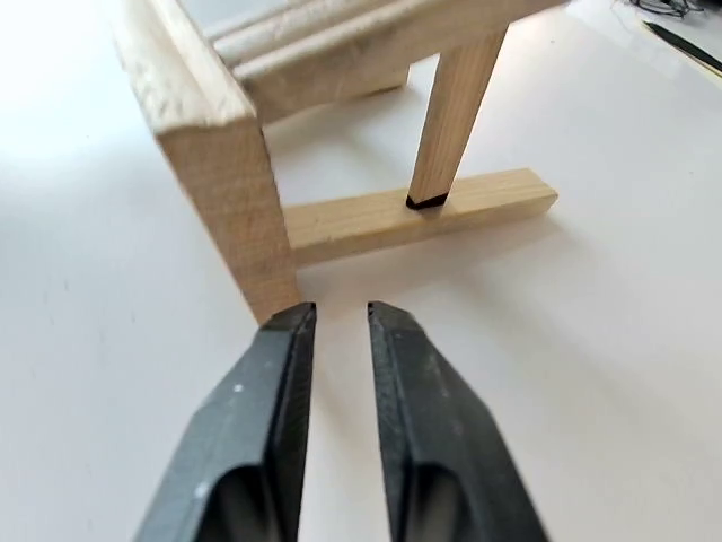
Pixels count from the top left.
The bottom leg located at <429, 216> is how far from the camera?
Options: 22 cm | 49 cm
22 cm

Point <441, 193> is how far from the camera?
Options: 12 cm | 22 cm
22 cm

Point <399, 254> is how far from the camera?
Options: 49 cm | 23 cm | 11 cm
23 cm

